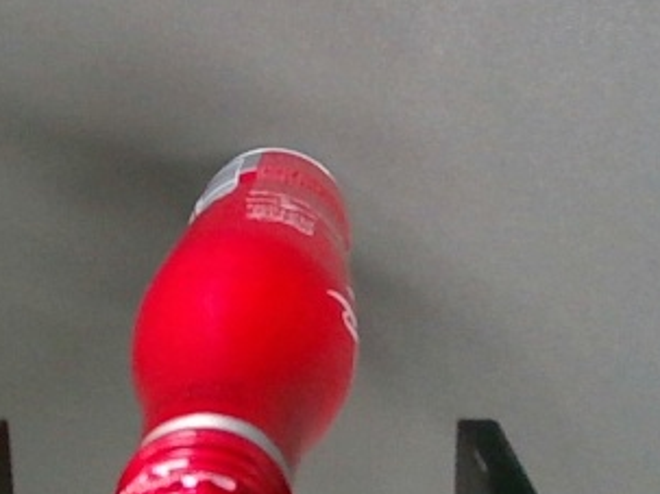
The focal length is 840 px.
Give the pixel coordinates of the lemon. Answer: Not visible
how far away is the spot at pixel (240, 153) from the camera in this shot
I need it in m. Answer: 0.282 m
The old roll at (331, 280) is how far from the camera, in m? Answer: No old roll in this image
